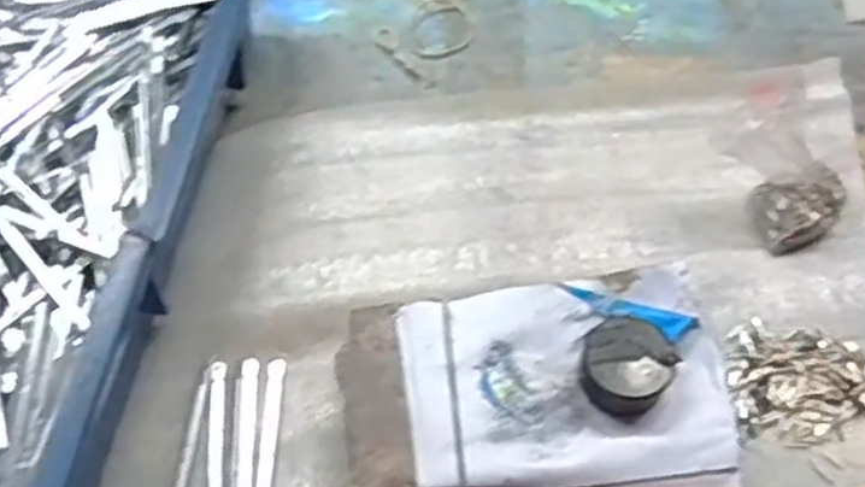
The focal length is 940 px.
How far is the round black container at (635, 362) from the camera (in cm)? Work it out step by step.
Edge pixels: (629, 317), (629, 422)
Physical size ≈ 4.5 cm
Apparent size = 422 - 317 = 105 px
Depth = focal length · physical size / apparent size = 940 · 4.5 / 105 = 40.3 cm
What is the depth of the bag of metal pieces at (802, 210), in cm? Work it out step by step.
Edge pixels: (751, 226), (846, 194)
Physical size ≈ 5.2 cm
Apparent size = √((846 - 751)² + (226 - 194)²) = 100 px
Depth = focal length · physical size / apparent size = 940 · 5.2 / 100 = 48.9 cm
